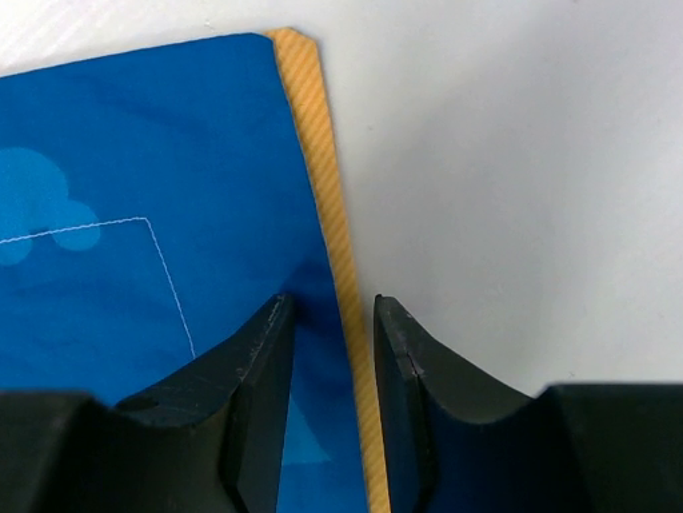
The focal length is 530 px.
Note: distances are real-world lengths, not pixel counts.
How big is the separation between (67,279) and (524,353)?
13.4 centimetres

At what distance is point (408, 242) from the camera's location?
0.492ft

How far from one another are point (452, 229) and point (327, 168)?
39mm

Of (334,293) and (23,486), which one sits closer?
(23,486)

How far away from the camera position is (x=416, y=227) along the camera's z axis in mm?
149

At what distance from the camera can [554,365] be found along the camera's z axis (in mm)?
157

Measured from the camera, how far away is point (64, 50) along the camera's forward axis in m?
0.140

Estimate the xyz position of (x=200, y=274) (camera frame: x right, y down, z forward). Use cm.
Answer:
(-4.0, 0.5, 15.0)

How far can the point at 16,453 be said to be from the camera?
1.27 inches

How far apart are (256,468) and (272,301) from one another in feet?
0.190

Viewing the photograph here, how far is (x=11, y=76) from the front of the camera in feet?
0.457

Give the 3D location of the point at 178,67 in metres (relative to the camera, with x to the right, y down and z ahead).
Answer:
(-0.044, -0.051, 0.139)

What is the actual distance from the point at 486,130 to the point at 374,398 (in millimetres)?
83

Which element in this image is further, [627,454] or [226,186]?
[226,186]

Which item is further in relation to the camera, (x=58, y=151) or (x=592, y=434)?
(x=58, y=151)

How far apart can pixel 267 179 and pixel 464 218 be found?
0.056 m

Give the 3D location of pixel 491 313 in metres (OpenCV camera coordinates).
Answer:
(0.043, 0.016, 0.154)

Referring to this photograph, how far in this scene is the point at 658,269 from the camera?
0.497ft

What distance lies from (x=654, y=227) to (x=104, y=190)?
15.6cm

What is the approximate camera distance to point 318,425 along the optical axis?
15.6 centimetres

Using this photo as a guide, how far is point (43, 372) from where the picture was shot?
153mm
